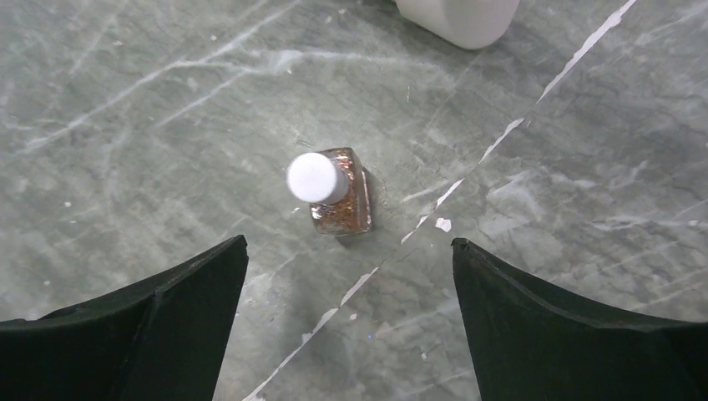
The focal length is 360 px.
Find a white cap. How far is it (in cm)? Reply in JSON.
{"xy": [318, 184], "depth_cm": 10.9}
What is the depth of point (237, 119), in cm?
19.5
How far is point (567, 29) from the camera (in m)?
0.175
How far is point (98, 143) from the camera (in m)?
0.207
